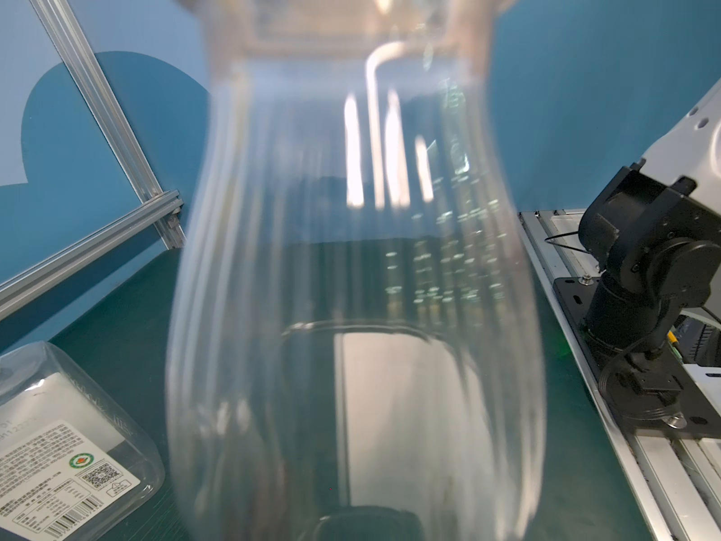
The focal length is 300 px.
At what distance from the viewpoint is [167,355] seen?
0.371 metres

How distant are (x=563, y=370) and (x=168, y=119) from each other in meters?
0.689

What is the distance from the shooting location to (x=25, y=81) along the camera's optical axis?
45.5cm

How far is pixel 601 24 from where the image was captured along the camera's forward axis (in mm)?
399

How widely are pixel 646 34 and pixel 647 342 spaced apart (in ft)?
1.272

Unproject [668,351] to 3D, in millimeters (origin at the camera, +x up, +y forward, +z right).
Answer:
(-67, 257, 275)

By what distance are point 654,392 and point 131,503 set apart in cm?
41.5

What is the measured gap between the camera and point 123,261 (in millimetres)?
560

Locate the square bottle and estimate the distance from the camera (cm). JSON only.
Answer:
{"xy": [45, 449], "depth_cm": 16.9}

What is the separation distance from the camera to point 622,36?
40.1 cm

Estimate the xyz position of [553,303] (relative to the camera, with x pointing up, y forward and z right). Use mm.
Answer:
(-38, 353, 230)

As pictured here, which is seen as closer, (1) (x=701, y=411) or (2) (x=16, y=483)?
(2) (x=16, y=483)

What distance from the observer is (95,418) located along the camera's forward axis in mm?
189

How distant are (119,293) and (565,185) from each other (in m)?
0.754

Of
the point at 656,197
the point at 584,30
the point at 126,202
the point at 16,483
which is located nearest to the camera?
the point at 16,483

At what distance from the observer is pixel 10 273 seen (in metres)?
0.428

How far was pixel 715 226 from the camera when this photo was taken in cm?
18.6

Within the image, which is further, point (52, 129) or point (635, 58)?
point (52, 129)
